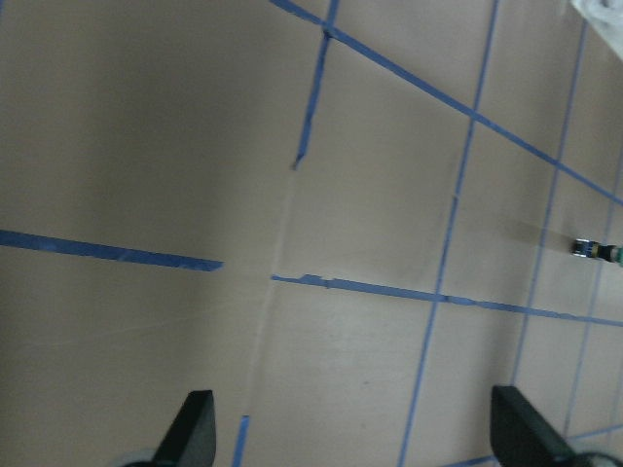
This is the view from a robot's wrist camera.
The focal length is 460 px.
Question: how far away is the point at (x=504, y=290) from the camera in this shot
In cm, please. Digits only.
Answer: 68.0

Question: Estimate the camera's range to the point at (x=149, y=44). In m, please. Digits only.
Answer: 0.333

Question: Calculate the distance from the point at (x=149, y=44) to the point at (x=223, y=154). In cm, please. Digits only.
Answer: 9.8

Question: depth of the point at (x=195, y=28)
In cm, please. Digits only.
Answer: 35.0

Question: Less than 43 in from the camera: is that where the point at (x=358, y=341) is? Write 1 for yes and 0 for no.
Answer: 1

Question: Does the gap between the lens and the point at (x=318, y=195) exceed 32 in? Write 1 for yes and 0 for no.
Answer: 0

